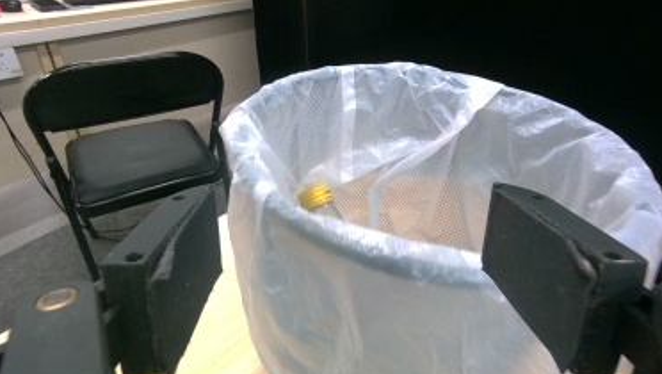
Query: Find the depth of the translucent liner @ (435, 191). No need to be exact. Tell me briefly.
Result: About 360 mm.
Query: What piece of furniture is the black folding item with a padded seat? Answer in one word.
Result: Chair
Query: What is the Euclidean distance between point (217, 88) and the translucent liner @ (435, 191)? No need to be exact. Tell me briefly.
Result: Close to 797 mm.
Query: Point (611, 317) and point (342, 171): which is further from the camera? Answer in a sentence.
Result: Point (342, 171) sits farther back.
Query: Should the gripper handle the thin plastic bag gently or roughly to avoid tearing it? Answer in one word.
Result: Gently
Query: Tell me the distance from the camera to point (486, 15). No need to be exact. Answer in a sentence.
Result: I'd estimate 1162 mm.
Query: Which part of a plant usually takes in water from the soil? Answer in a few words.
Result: The roots
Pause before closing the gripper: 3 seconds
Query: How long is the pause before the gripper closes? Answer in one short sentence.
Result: The pause before the gripper closes is 3 seconds.
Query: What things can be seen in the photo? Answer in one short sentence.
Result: There is a mesh bin with a plastic liner, a bottle with a yellow cap, a black folding chair, and dark gripper jaws.
